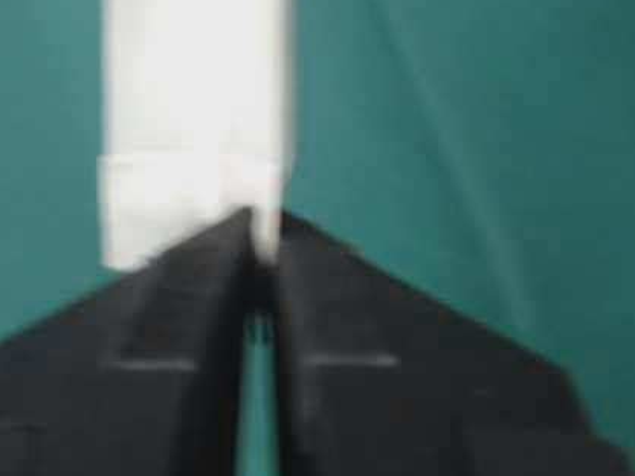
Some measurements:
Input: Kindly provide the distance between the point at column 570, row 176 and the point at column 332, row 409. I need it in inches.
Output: 8.1 inches
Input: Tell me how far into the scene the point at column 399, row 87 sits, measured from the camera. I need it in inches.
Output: 11.4 inches
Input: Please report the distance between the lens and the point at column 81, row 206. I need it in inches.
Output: 10.4 inches
